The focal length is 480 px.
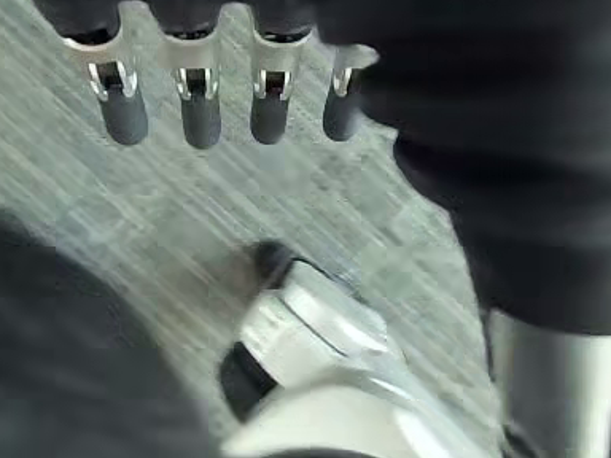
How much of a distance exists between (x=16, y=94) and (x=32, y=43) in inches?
2.58

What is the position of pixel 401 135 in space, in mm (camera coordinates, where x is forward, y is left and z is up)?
(84, -17, 16)

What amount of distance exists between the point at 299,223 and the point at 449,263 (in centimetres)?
19.5

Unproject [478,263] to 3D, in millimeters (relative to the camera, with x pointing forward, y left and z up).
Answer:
(86, -30, -6)

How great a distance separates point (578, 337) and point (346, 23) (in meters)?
0.064

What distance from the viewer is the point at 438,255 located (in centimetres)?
62.0

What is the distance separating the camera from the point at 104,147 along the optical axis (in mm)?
577

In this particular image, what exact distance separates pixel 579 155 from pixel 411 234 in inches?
21.91

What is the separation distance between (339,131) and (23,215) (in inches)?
21.03

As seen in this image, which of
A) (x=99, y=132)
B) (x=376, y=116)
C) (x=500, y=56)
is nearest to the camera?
(x=500, y=56)

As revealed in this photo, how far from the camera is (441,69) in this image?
0.225ft

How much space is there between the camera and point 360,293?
62.6cm

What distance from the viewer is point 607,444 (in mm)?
108

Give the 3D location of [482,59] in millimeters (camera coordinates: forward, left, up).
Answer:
(63, -23, 22)

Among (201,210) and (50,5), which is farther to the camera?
(201,210)

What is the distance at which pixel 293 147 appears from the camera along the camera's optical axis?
58.0cm

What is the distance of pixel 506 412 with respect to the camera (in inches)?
4.51

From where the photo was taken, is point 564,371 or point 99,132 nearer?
point 564,371

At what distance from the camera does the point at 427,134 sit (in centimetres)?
7.7

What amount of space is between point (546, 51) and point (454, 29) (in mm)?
11

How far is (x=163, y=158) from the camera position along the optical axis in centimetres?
58.0

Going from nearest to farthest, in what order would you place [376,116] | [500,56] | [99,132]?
[500,56] < [376,116] < [99,132]
